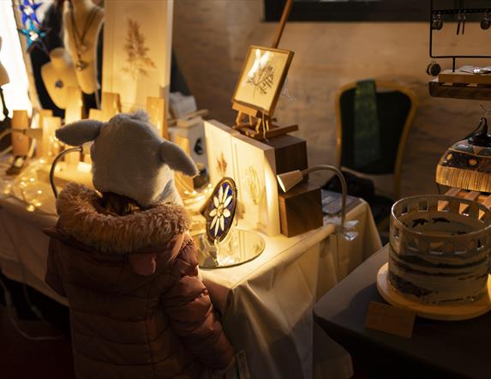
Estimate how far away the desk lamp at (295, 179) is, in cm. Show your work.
Edge pixels: (278, 174), (358, 234)
True size ≈ 30.4 cm
Size in the image = √((358 − 278)² + (234 − 174)²) = 100 px
Focal length ≈ 580 px
Depth = focal length × true size / size in the image = 580 × 30.4 / 100 = 176.3 cm
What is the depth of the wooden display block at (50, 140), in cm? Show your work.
Edge pixels: (51, 116), (50, 162)
True size ≈ 20.6 cm
Size in the image = √((51 − 50)² + (162 − 116)²) = 46 px
Depth = focal length × true size / size in the image = 580 × 20.6 / 46 = 259.7 cm
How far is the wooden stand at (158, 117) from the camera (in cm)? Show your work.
Edge pixels: (160, 97), (162, 136)
True size ≈ 15.3 cm
Size in the image = √((162 − 160)² + (136 − 97)²) = 39 px
Depth = focal length × true size / size in the image = 580 × 15.3 / 39 = 227.5 cm
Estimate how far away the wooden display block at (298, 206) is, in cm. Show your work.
Edge pixels: (302, 182), (302, 233)
True size ≈ 16.6 cm
Size in the image = 233 − 182 = 51 px
Depth = focal length × true size / size in the image = 580 × 16.6 / 51 = 188.8 cm
